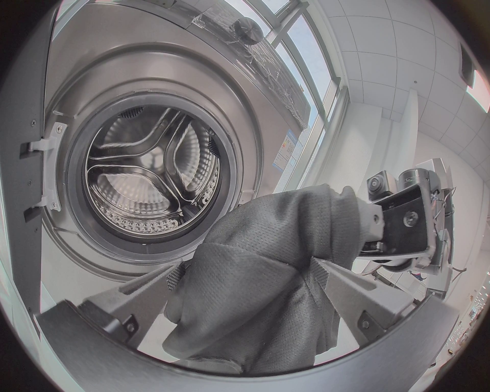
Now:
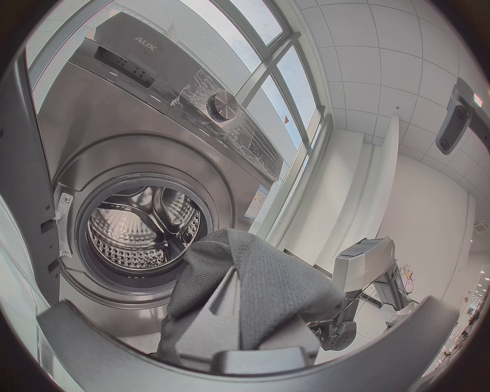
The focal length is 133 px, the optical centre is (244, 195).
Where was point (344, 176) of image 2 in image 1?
[363, 151]
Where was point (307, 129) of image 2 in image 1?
[323, 100]
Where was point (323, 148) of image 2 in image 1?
[340, 121]
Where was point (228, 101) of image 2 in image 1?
[253, 26]
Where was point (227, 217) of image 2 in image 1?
[252, 165]
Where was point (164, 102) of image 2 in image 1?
[185, 19]
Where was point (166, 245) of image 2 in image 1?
[181, 214]
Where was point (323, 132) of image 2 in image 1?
[339, 105]
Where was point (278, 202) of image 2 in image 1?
[295, 177]
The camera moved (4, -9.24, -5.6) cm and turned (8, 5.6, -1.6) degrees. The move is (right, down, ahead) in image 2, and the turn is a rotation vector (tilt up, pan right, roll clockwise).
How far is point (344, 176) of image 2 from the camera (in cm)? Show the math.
Match in image 1: (363, 151)
Lens distortion: too large to triangulate
Depth by eye ≈ 212.5 cm
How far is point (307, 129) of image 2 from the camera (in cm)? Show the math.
Match in image 1: (323, 100)
Lens distortion: too large to triangulate
Depth by eye ≈ 214.7 cm
